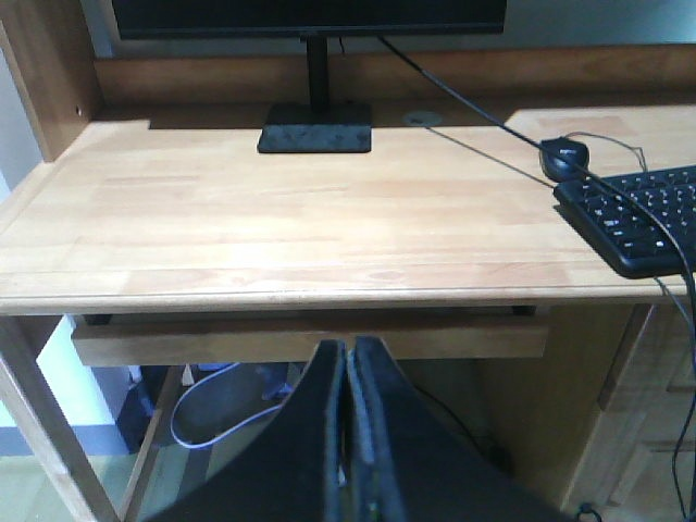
Weighing the mouse @ x=563, y=159 against the black keyboard @ x=642, y=219 for camera distance, the nearer is the black keyboard.
Weighing pixel x=295, y=27 against pixel x=282, y=99 for camera distance, the nearer is pixel x=295, y=27.
Weighing the monitor stand @ x=314, y=140 against pixel x=332, y=275 for camera distance, the nearer is pixel x=332, y=275.
Weighing pixel x=459, y=443 against the dark monitor @ x=306, y=16 for camera distance, the nearer is pixel x=459, y=443.
Relative to the camera, pixel x=171, y=63 sits at a depth of 934 mm.
